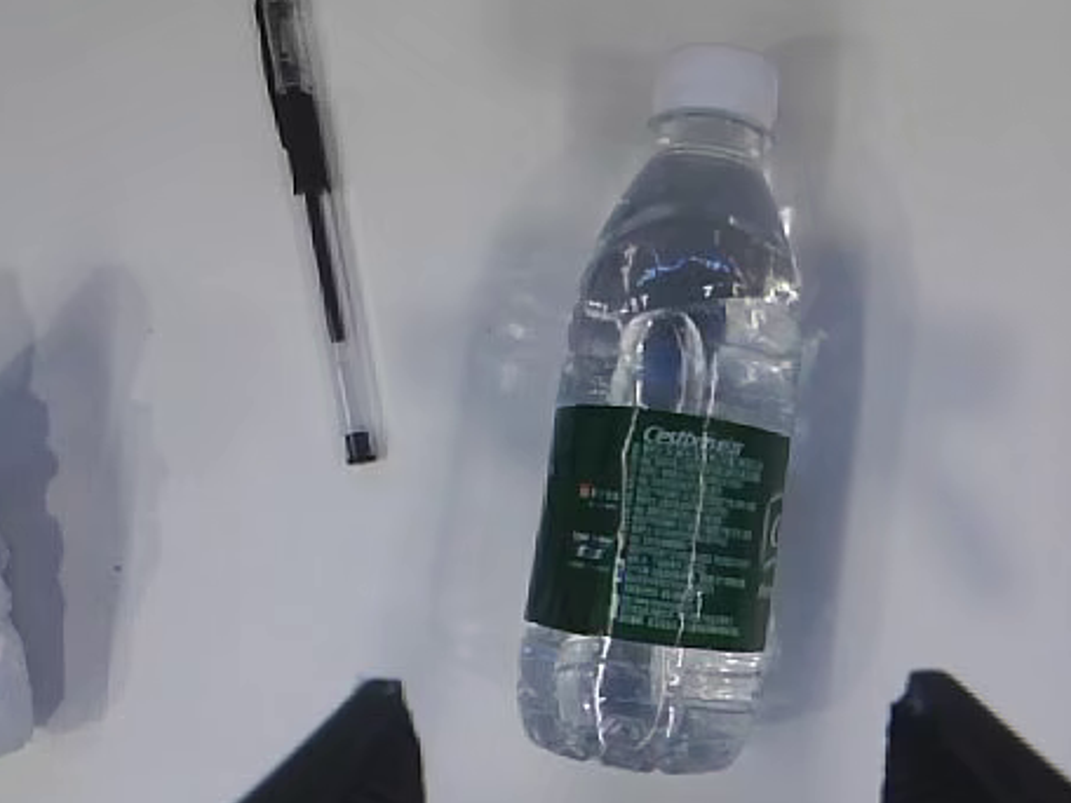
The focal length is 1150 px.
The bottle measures 5.7 cm across.
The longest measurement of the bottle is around 17.6 cm.
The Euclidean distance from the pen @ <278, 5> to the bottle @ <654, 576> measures 21.6 cm.
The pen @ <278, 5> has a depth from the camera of 34.8 cm.
